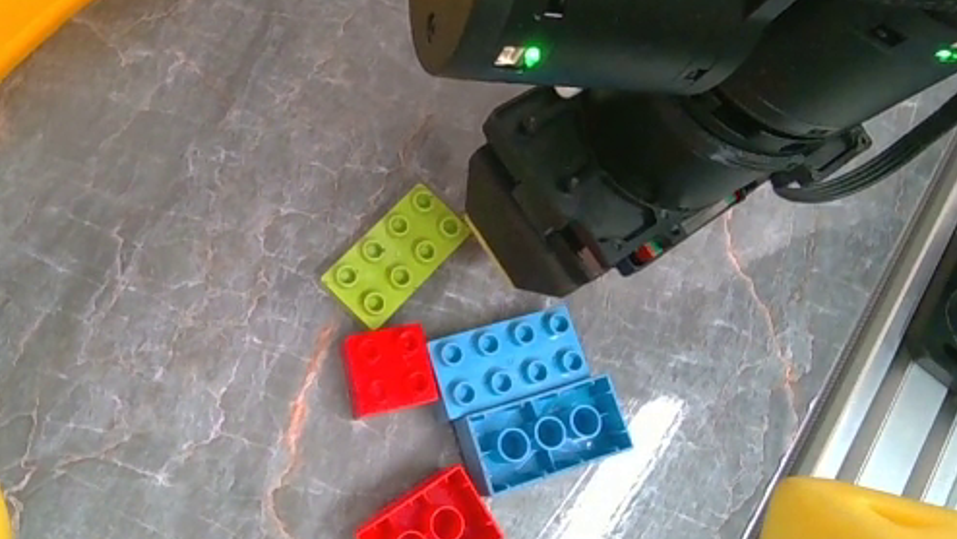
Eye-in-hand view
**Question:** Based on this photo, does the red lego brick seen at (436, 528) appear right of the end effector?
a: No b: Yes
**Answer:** b

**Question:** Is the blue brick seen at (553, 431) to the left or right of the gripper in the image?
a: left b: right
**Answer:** b

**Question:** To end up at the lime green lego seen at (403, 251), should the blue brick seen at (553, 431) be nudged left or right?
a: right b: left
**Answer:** b

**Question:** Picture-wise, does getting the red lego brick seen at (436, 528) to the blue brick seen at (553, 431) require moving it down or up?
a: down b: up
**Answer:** b

